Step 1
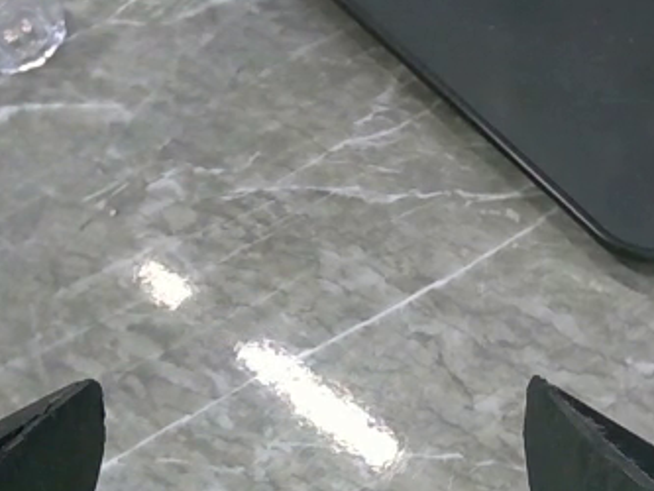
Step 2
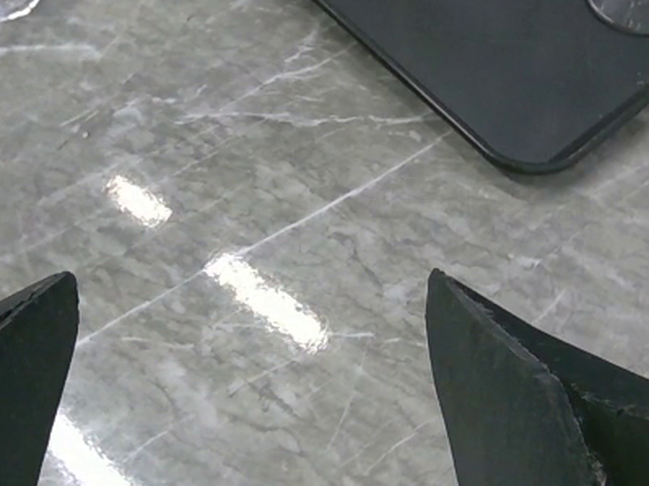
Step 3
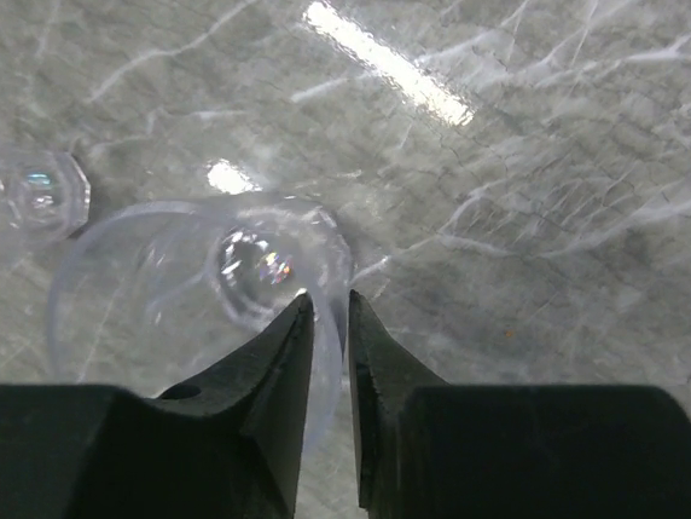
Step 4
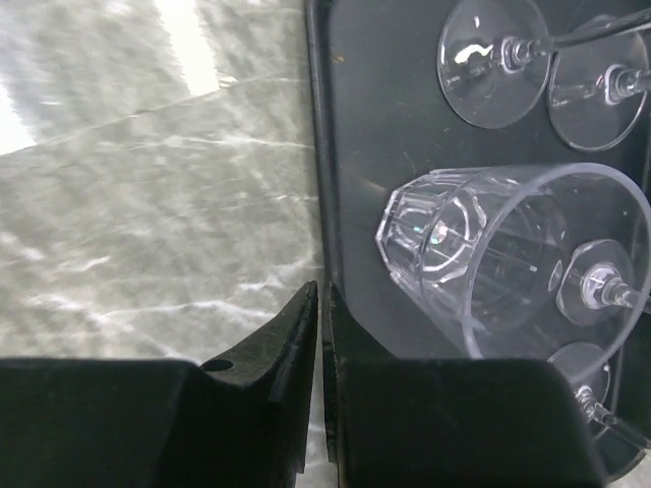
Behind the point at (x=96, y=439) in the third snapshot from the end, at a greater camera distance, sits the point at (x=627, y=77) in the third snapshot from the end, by 58 mm.
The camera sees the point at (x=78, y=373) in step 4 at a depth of 33 mm.
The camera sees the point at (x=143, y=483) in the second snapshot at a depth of 354 mm.
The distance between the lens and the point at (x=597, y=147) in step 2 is 406 mm.
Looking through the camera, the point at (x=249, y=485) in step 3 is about 72 mm away.
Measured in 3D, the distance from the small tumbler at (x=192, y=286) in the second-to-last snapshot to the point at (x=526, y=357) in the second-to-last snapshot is 156 mm.
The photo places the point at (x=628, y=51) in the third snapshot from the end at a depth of 429 mm.
